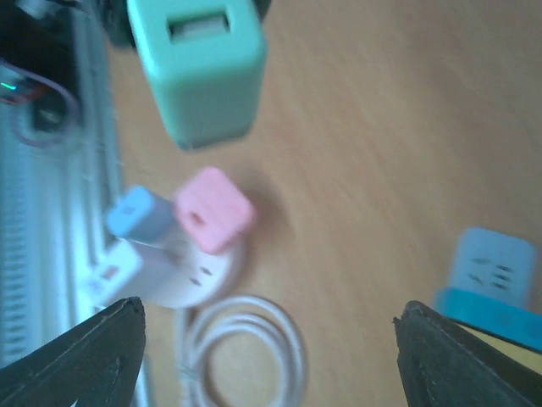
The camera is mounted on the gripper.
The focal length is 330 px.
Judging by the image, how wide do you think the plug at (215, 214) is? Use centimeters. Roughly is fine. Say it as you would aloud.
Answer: six centimetres
